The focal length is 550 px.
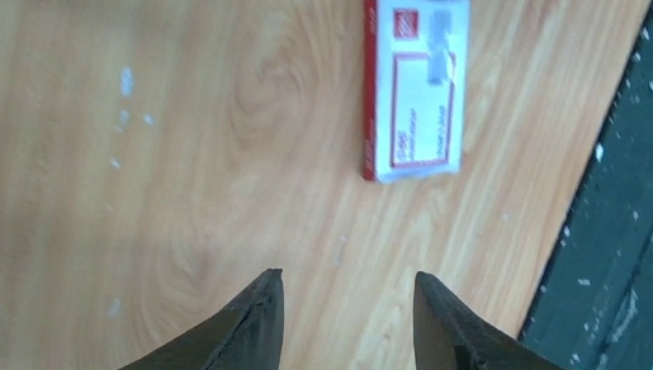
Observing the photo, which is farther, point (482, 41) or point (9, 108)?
point (482, 41)

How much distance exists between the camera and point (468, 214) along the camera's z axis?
0.808 ft

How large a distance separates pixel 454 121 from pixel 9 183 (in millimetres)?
157

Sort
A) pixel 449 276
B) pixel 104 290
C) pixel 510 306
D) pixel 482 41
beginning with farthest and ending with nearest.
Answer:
1. pixel 510 306
2. pixel 449 276
3. pixel 482 41
4. pixel 104 290

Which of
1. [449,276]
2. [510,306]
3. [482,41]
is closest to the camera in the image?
[482,41]

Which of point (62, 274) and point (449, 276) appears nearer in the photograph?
point (62, 274)

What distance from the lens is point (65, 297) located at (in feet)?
0.62

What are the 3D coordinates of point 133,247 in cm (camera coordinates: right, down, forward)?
(-6.7, 2.2, 19.4)

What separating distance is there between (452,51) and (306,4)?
5.7 centimetres

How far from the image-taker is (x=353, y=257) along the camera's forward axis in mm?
229

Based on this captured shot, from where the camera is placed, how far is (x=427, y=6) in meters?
0.20

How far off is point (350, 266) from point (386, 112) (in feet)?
0.22

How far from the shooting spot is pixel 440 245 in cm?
24.5

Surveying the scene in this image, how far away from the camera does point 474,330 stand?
3.87 inches

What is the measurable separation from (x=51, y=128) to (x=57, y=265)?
0.151 ft

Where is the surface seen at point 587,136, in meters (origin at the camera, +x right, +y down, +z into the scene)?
(0.127, -0.024, 0.262)

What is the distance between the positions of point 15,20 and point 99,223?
0.07m

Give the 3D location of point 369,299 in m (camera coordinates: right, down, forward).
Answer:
(0.019, 0.050, 0.237)

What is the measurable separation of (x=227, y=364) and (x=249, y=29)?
13.3cm

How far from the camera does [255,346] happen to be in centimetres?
10.0

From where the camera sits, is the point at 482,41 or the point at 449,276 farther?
the point at 449,276

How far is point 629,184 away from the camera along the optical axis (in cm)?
27.9

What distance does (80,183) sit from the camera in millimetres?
182
